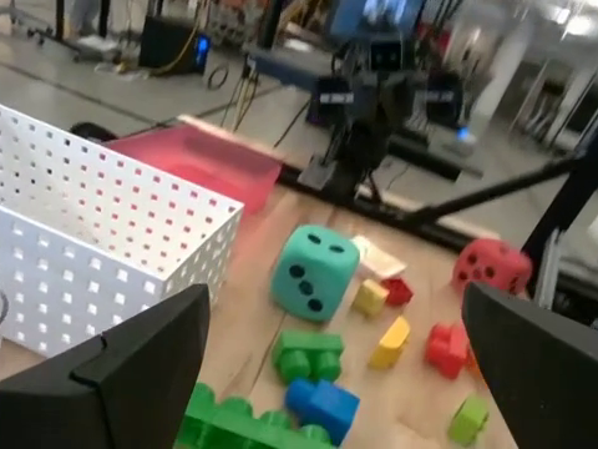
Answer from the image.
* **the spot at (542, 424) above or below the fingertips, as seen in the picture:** below
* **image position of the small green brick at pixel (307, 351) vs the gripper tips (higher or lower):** lower
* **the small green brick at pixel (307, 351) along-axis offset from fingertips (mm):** 218
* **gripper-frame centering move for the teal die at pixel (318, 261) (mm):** 4 right; 121 down
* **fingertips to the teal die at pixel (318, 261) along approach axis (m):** 0.290
